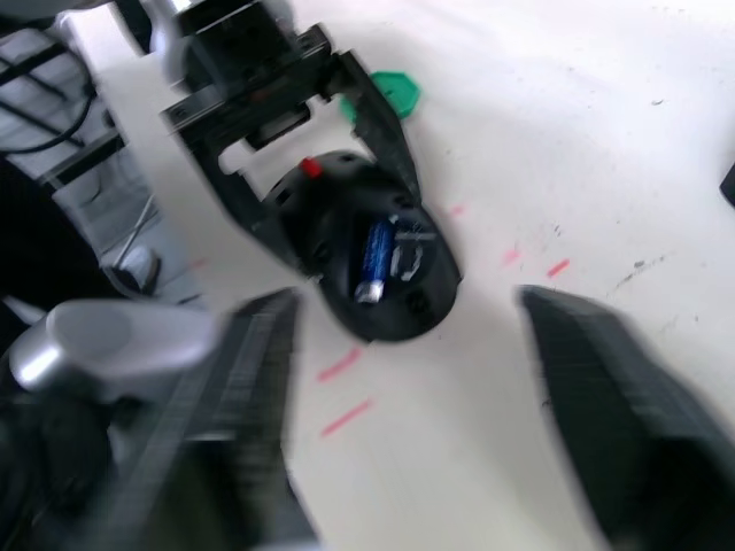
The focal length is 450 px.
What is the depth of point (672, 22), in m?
0.245
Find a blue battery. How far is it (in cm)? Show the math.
Location: (379, 246)
Opposite edges: (367, 301), (384, 221)
Apparent size = sqrt((384 - 367)**2 + (301 - 221)**2) = 82 px
Real size ~ 3.4 cm
Distance from the camera = focal length * real size / apparent size = 450 * 3.4 / 82 = 18.7 cm
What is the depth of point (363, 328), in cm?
17.9
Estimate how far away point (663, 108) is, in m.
0.214
